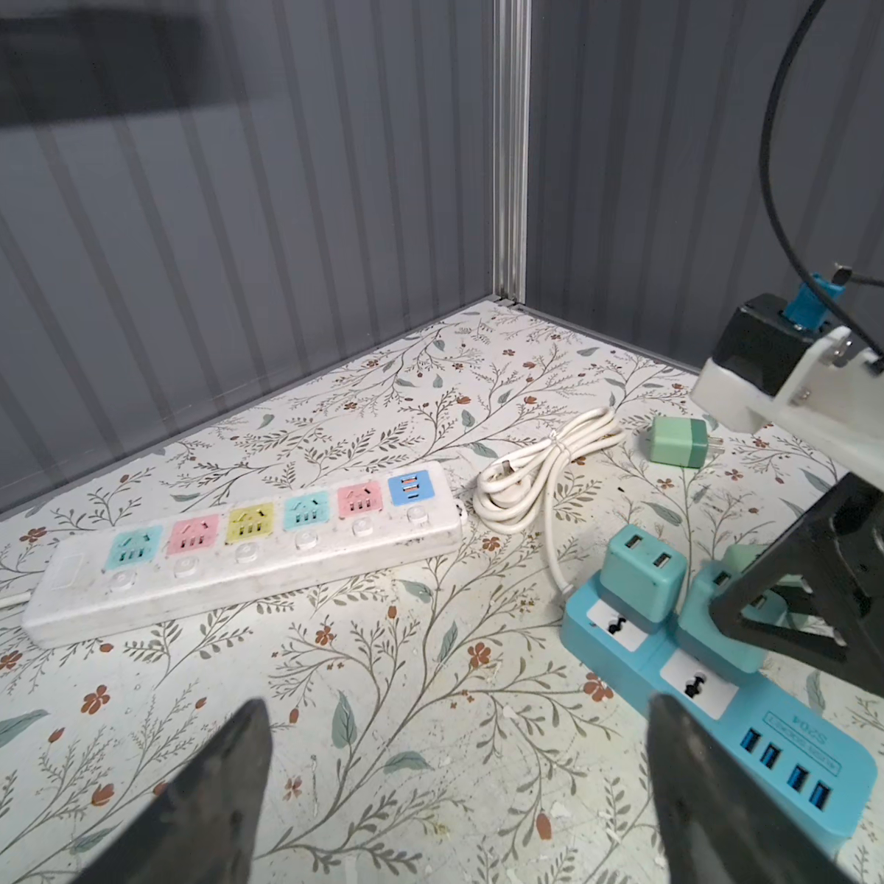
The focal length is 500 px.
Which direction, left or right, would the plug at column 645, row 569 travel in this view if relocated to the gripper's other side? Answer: Left
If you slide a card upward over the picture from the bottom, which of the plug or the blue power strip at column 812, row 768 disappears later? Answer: The plug
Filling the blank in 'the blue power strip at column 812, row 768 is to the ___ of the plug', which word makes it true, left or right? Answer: Right
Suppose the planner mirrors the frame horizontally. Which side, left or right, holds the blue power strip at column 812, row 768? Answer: Left
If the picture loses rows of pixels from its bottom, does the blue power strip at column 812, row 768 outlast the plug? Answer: No
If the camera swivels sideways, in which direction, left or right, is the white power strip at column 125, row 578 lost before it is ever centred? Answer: Right
